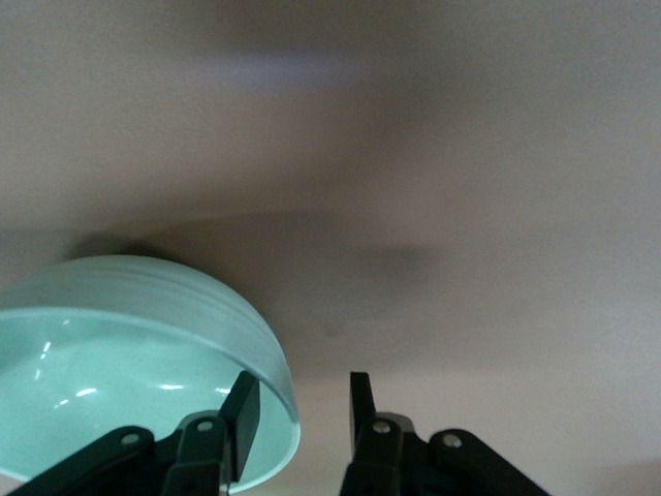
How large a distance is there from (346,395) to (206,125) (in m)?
0.171

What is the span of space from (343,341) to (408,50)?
0.453ft

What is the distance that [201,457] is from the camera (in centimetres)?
10.2

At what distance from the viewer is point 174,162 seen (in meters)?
0.143

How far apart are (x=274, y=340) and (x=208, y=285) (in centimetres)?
3.3

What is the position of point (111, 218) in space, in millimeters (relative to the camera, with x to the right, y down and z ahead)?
(-88, -12, 157)

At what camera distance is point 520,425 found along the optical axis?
0.263 meters

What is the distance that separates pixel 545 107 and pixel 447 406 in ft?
0.602

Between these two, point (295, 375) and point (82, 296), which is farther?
point (295, 375)

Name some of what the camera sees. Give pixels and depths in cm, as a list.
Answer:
- green bowl (124, 361): 18.7 cm

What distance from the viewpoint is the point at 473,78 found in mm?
128

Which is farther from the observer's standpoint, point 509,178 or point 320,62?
point 509,178

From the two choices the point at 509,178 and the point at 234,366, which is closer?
the point at 509,178

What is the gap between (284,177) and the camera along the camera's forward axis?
0.148 meters

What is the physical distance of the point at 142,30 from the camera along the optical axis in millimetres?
117

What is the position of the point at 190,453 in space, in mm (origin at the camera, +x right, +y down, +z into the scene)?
(-37, 53, 104)

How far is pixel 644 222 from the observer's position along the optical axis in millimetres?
165

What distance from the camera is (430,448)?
11.1cm
